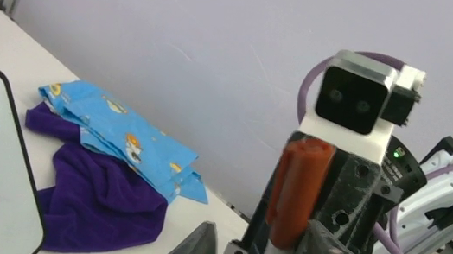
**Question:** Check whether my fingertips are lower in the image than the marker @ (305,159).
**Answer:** yes

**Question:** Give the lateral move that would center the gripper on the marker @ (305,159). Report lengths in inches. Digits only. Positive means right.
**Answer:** 0.6

